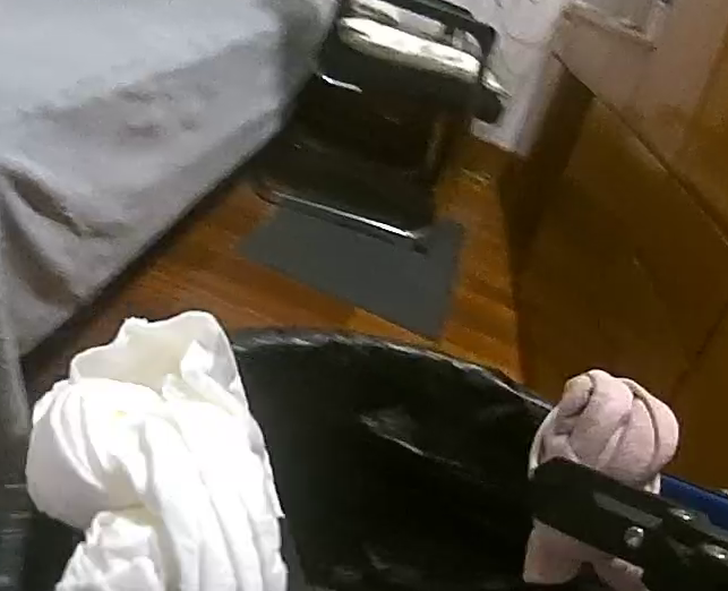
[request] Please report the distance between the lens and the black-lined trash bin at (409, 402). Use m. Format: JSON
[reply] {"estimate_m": 0.37}
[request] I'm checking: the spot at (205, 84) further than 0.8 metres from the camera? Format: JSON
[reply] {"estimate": true}
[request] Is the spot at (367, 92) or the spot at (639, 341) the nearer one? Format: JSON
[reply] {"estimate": "spot at (639, 341)"}
